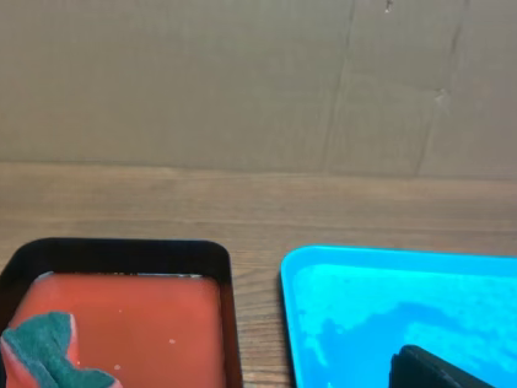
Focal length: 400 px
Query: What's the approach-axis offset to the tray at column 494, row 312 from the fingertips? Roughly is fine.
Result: 208 mm from the fingertips.
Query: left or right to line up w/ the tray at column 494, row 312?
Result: I'm going with right.
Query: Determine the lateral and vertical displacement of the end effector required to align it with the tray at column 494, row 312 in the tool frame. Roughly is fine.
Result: It's 260 mm to the right and 153 mm down in the gripper's frame.
